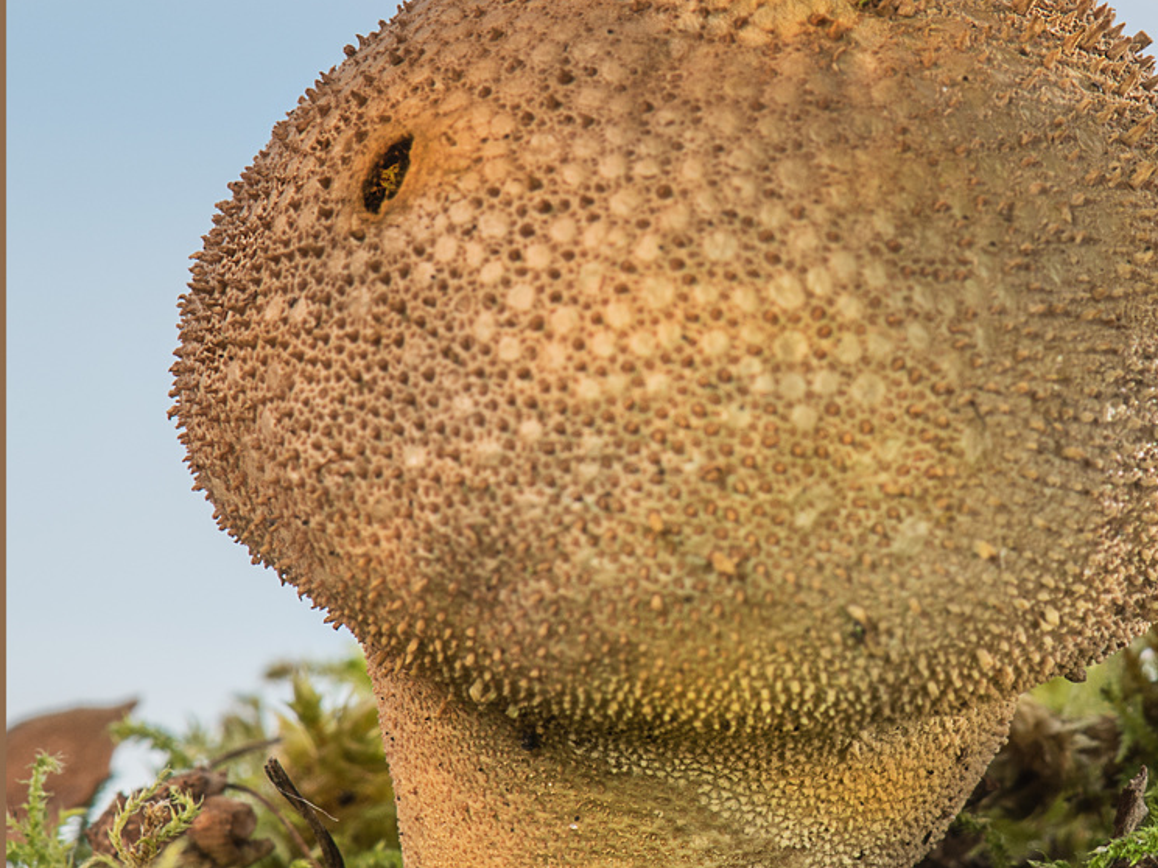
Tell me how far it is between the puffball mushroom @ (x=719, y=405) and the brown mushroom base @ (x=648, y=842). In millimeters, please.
Around 21 mm, point to point.
